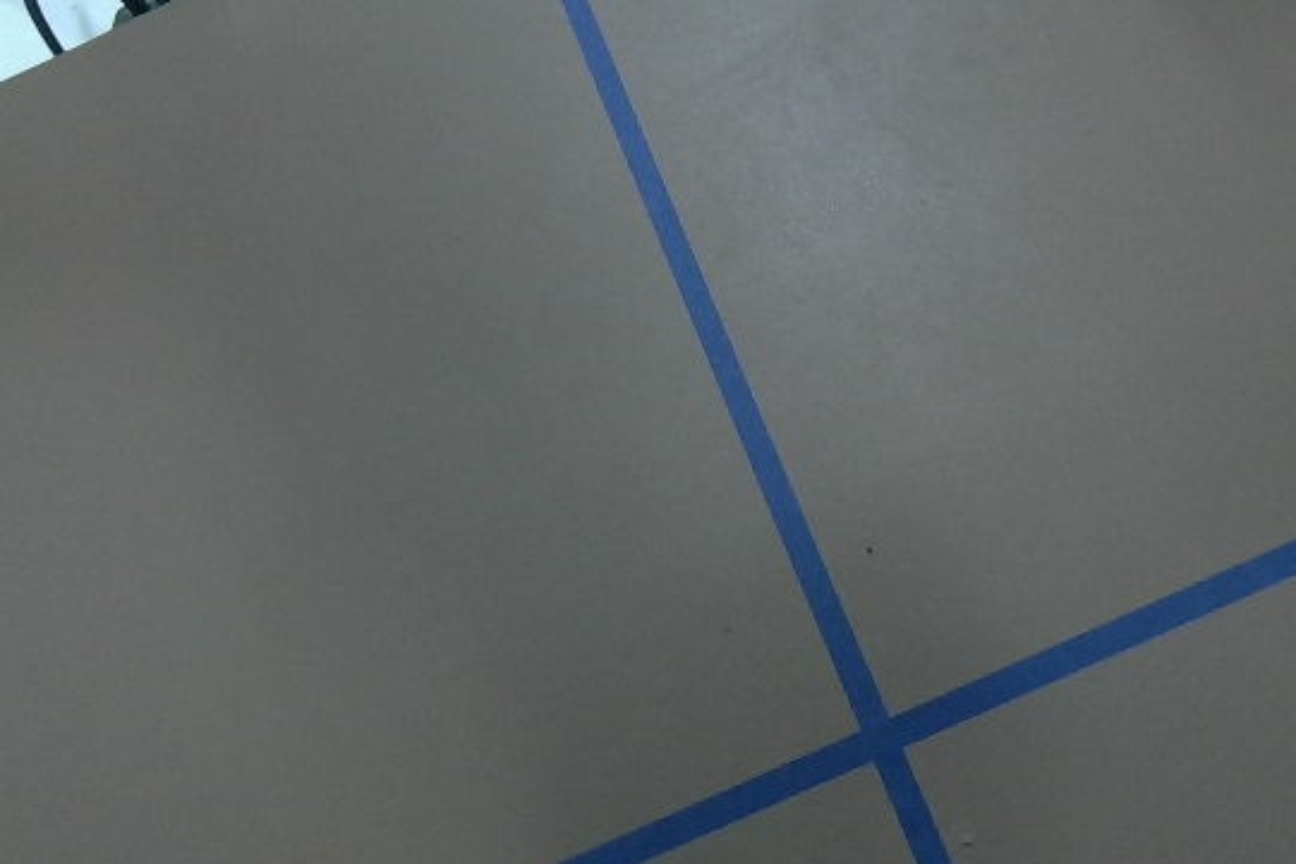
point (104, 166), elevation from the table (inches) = 0.0
